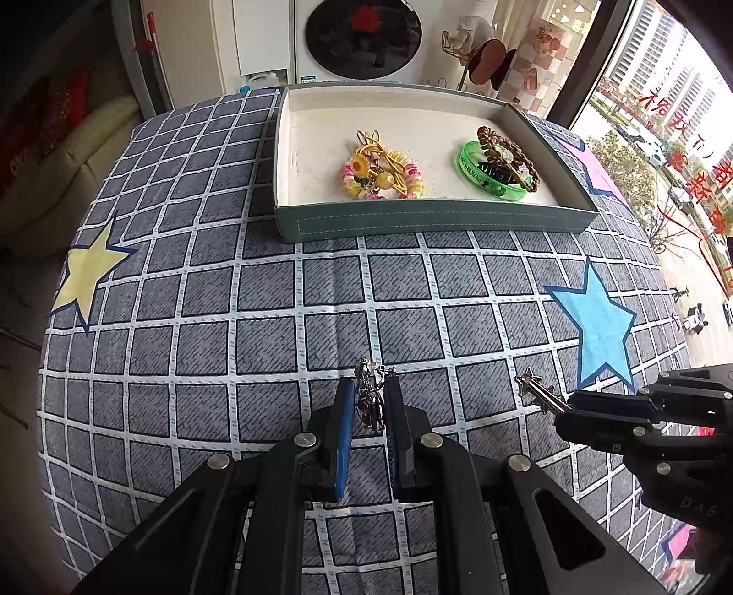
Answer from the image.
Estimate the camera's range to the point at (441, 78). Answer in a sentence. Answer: From the viewpoint of this photo, the point at (441, 78) is 102.3 cm away.
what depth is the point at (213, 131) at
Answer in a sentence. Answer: The picture puts the point at (213, 131) at a depth of 24.4 cm.
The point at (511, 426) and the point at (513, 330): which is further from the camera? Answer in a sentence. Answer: Of the point at (511, 426) and the point at (513, 330), the one with the larger depth is the point at (513, 330).
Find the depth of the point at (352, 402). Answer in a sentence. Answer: The point at (352, 402) lies at roughly 10.7 cm from the camera.
